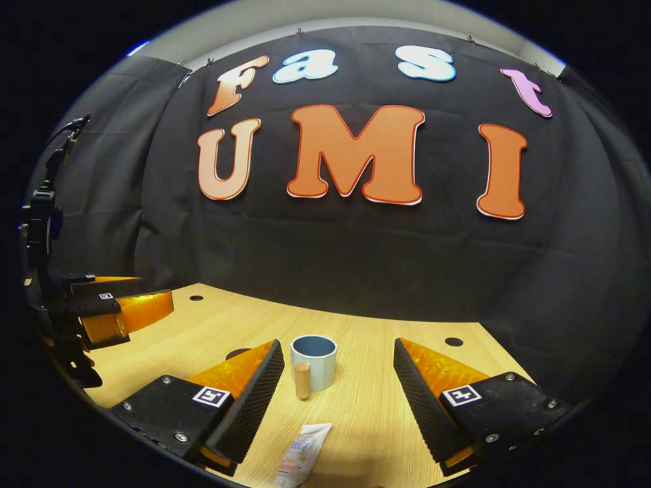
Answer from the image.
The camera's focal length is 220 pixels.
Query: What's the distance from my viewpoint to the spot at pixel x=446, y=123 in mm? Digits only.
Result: 412
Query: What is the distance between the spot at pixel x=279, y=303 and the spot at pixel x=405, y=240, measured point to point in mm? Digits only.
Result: 425
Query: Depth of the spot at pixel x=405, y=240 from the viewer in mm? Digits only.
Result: 517
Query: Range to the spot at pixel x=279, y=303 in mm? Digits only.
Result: 642
